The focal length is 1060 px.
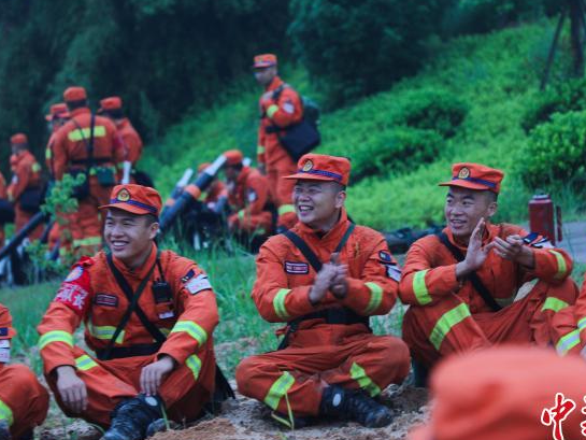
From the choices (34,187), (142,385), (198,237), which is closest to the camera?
(142,385)

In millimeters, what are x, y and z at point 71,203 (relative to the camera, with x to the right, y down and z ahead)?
(-2220, -162, 10629)

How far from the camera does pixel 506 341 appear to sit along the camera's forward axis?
5.85 meters

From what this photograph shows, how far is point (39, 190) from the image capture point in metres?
15.5

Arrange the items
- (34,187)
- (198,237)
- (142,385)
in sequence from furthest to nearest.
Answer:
(34,187)
(198,237)
(142,385)

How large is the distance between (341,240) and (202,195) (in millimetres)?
6608

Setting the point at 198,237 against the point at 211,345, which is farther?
the point at 198,237

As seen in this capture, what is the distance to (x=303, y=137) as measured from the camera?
1154cm

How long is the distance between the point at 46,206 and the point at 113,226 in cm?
524

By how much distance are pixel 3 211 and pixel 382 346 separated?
1044 centimetres

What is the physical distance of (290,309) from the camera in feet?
18.0

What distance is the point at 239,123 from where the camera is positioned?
841 inches

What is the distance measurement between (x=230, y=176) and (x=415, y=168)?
3.26 m

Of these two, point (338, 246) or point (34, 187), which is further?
point (34, 187)

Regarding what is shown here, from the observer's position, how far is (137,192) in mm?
5906

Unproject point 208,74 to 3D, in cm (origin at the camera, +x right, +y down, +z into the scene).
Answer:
(-185, -316, 2305)

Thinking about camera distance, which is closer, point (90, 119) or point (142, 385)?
point (142, 385)

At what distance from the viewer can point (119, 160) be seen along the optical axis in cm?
1217

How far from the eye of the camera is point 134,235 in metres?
5.83

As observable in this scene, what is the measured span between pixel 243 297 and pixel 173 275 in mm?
2666

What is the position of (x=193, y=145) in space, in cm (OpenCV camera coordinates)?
(-208, -154, 2202)

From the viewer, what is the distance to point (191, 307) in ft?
18.7

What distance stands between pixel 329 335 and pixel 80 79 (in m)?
16.6
